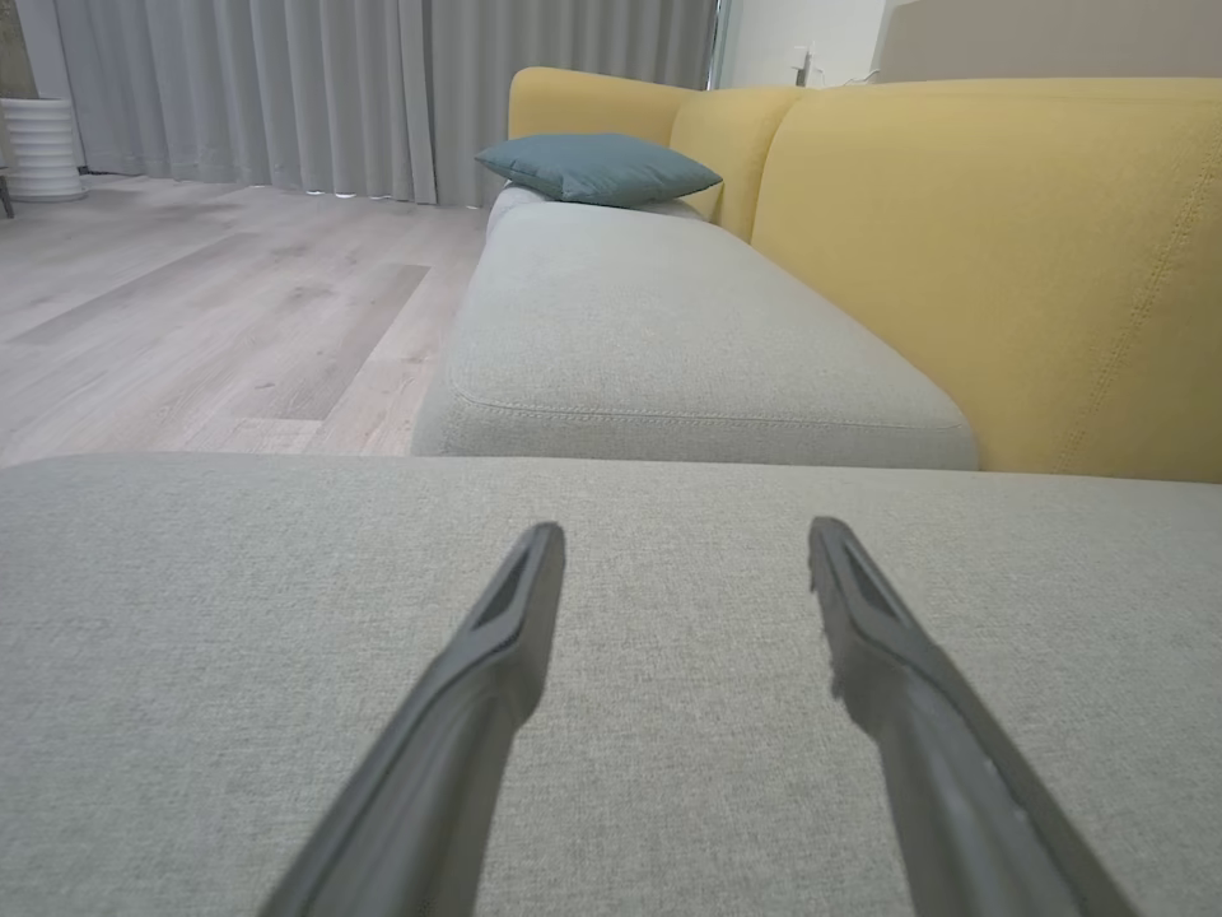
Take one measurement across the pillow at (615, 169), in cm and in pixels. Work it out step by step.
Actual size ≈ 64.9 cm
Endpoints: (477, 159), (720, 178)
Size in the image = √((720 − 477)² + (178 − 159)²) = 244 px
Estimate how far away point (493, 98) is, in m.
3.075
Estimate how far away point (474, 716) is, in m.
0.072
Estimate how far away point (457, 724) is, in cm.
7.0
